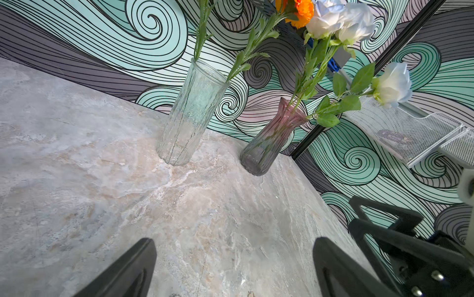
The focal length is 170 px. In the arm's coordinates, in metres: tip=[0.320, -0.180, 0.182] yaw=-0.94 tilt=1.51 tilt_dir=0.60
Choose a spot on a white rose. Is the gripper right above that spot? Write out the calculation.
White rose: pixel (392, 86)
Going straight down, the gripper lands: below the image
Error right in the image ≈ 0.256 m
Error up in the image ≈ 0.291 m
Image right, in the arm's axes = (cos(yaw), sin(yaw)) = (cos(-0.94), sin(-0.94)) = (0.590, -0.808)
Image up, in the arm's axes = (-sin(yaw), cos(yaw)) = (0.808, 0.590)
Move = error right * image right + error up * image up = 0.256 * (0.590, -0.808) + 0.291 * (0.808, 0.590) = (0.386, -0.035) m
Goal = tip + move = (0.320, -0.180) + (0.386, -0.035) = (0.706, -0.215) m
Length of the move = sqrt(0.386^2 + (-0.035)^2) = 0.388 m
Lined up (within 0.02 m)? 0.388 >= 0.02, so no
